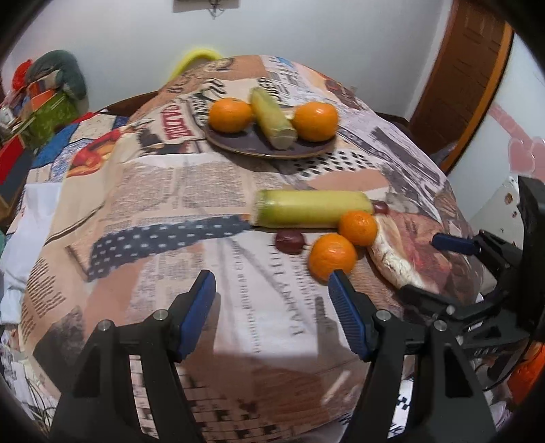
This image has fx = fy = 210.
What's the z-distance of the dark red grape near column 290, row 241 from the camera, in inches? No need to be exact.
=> 7
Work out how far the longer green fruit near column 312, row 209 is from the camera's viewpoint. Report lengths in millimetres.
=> 176
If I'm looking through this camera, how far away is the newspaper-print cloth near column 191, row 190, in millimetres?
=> 199
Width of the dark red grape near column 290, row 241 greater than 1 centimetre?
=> Yes.
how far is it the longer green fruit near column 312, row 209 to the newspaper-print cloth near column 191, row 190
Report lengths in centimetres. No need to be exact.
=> 12
